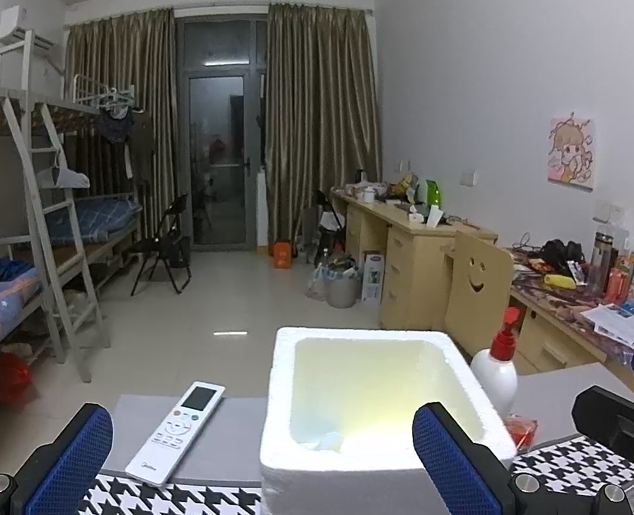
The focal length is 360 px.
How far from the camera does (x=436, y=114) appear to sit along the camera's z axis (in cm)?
254.1

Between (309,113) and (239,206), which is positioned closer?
(309,113)

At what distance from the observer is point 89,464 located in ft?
0.24

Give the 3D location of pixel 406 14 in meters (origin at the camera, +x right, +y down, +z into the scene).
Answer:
(0.897, -2.223, 2.724)

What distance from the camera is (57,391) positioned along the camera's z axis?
138.3cm

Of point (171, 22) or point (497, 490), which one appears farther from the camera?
point (171, 22)

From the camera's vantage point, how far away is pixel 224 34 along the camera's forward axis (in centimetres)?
332.2

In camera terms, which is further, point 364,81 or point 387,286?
point 364,81

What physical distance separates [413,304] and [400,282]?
0.16 meters

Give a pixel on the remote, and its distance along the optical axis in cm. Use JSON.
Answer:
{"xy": [179, 432], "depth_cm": 36.8}

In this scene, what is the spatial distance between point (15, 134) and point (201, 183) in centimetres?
259.9

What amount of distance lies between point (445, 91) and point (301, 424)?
2647 millimetres

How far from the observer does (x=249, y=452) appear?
374 millimetres

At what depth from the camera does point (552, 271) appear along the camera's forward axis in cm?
119.3

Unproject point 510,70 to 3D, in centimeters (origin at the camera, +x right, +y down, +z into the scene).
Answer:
(110.9, -105.5, 163.2)

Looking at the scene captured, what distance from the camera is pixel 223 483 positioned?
0.33 metres

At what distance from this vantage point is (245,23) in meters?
3.33

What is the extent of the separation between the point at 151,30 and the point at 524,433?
4136 millimetres
